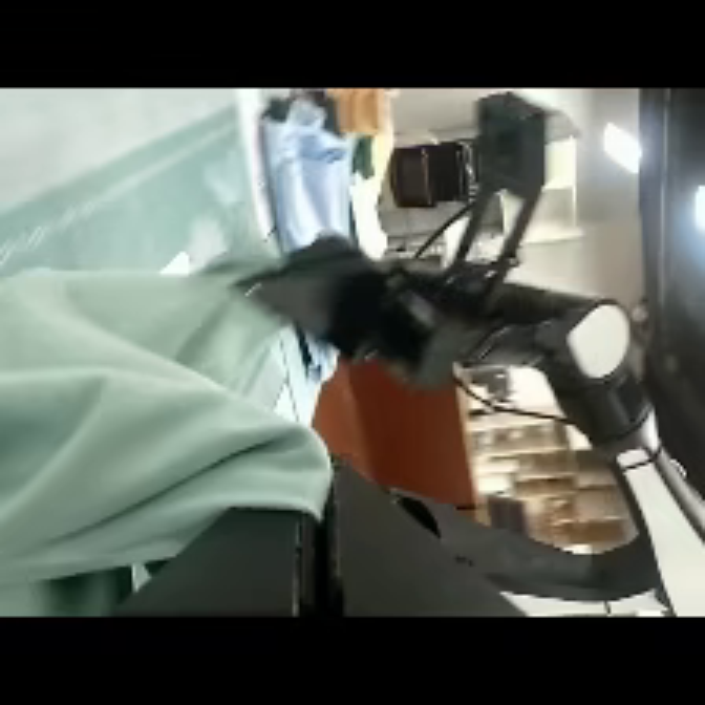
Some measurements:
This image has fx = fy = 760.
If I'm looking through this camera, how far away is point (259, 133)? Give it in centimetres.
Estimated at 87.8 cm.
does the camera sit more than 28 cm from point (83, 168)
yes
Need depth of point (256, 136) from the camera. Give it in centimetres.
I'd say 86.5 cm.
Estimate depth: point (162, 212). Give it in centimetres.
Looks like 57.5 cm.
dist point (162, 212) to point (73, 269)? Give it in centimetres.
That's roughly 14.8 cm.
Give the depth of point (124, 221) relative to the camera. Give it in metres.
Its depth is about 0.511 m.
